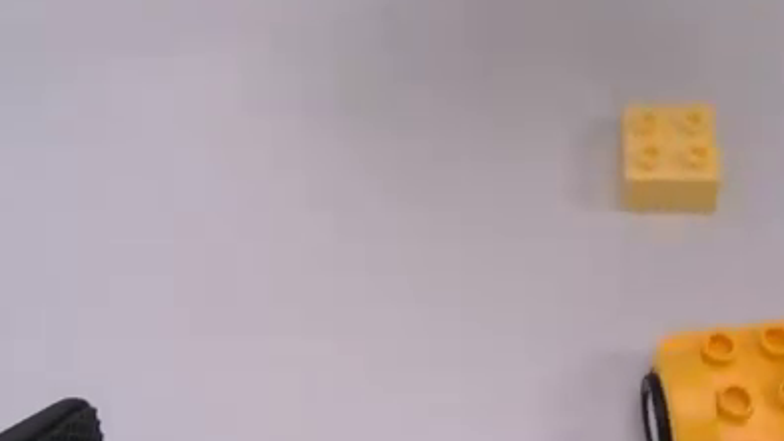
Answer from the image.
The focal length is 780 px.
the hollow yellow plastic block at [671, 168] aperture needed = 32 millimeters
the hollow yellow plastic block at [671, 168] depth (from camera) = 269 millimeters
